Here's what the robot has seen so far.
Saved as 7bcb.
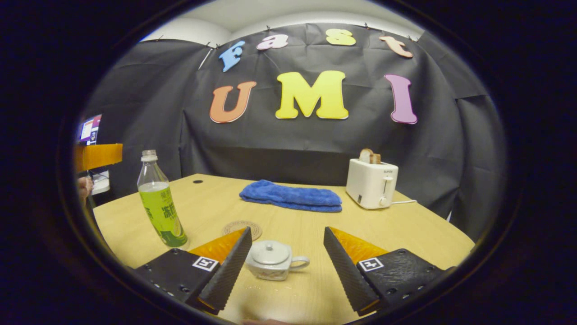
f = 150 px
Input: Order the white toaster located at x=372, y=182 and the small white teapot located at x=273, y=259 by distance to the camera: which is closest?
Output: The small white teapot
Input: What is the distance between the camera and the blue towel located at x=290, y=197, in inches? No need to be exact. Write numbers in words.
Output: Eighteen inches
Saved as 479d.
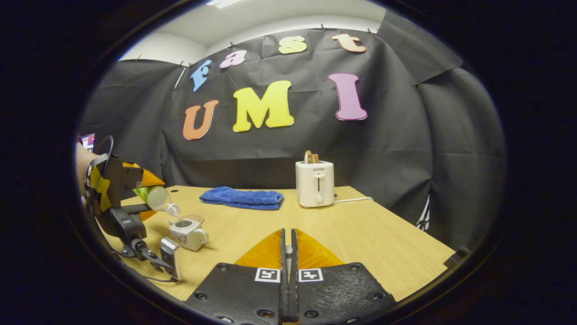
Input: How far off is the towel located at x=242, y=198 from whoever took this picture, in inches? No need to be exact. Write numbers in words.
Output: Twenty inches
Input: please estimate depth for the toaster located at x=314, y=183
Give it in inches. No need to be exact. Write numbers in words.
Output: Eighteen inches
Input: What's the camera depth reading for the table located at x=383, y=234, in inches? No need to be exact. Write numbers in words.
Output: Nine inches
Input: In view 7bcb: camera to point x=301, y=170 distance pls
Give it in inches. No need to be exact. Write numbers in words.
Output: Twenty-seven inches
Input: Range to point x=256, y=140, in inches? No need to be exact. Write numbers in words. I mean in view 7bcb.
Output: Twenty-eight inches
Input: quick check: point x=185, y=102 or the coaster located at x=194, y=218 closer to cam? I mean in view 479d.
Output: The coaster located at x=194, y=218
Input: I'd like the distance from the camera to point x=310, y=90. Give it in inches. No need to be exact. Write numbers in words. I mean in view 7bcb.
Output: Twenty-five inches
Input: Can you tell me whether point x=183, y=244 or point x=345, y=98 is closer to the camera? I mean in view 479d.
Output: Point x=183, y=244
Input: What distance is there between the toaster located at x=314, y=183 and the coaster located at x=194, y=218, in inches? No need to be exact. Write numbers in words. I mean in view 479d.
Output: Sixteen inches
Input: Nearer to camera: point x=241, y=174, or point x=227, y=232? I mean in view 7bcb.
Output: Point x=227, y=232
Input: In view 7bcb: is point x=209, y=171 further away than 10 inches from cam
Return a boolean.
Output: True
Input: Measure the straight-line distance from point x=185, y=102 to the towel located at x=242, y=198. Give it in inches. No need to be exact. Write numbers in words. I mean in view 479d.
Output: Forty-two inches
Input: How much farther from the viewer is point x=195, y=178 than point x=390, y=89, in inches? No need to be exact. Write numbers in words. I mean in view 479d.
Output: Eleven inches
